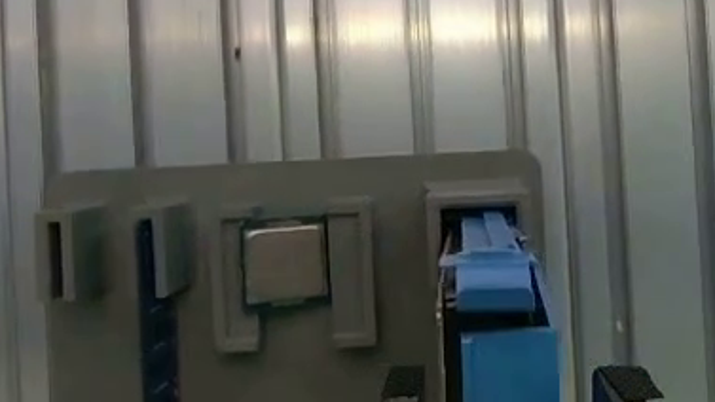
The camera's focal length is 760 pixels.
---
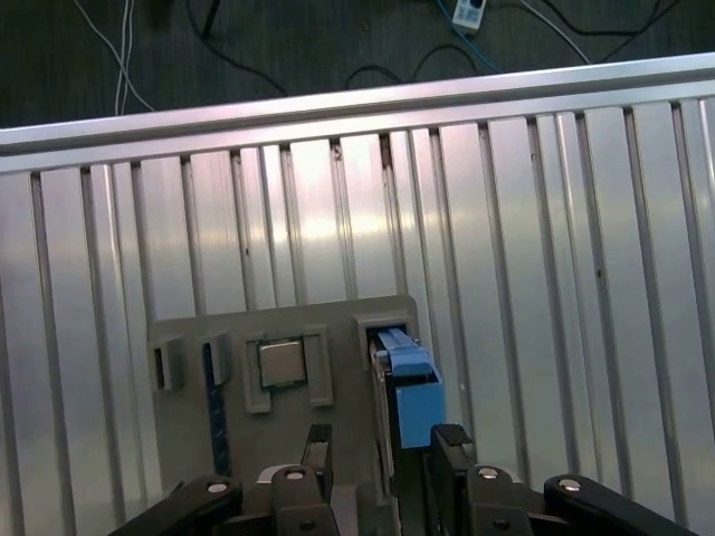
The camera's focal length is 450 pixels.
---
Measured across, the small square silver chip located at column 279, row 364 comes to 3.2 centimeters.
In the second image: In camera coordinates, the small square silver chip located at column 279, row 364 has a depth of 33.0 centimeters.
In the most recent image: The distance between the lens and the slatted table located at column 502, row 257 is 35.6 centimeters.
